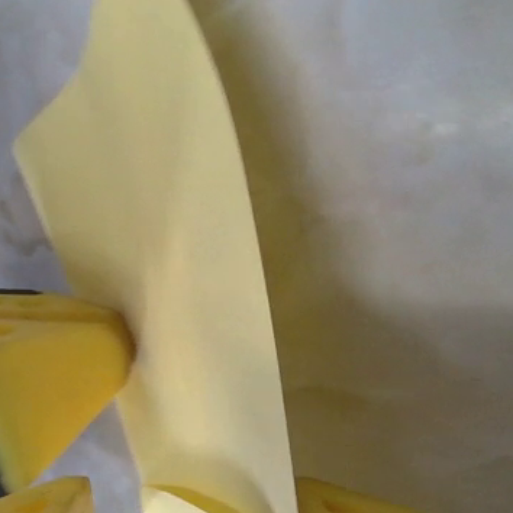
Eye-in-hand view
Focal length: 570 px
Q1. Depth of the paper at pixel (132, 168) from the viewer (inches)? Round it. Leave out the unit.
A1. 5

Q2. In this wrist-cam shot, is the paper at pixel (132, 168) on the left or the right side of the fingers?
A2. left

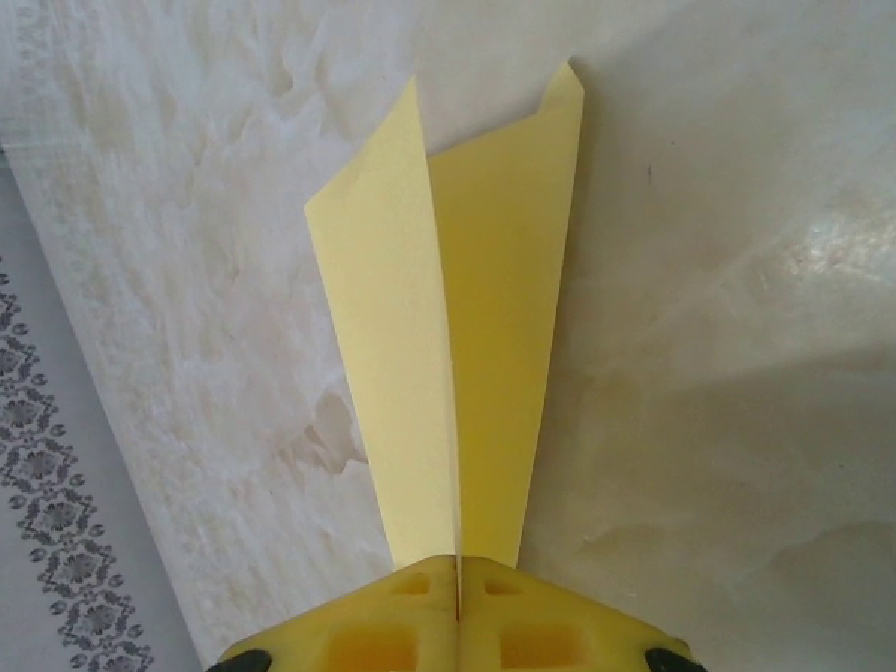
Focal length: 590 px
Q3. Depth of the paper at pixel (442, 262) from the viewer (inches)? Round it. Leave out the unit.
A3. 5

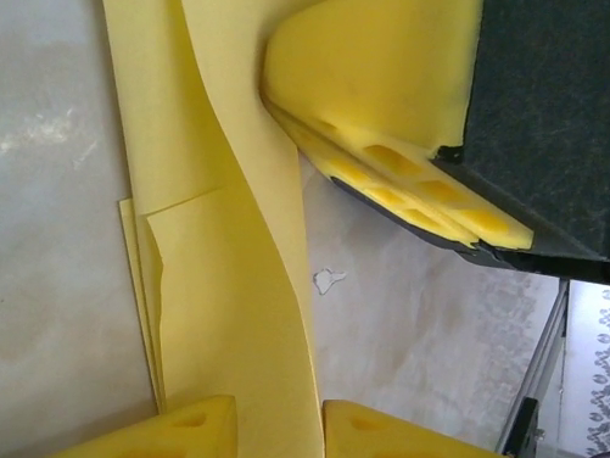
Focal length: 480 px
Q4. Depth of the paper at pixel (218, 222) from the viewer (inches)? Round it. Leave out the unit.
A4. 4

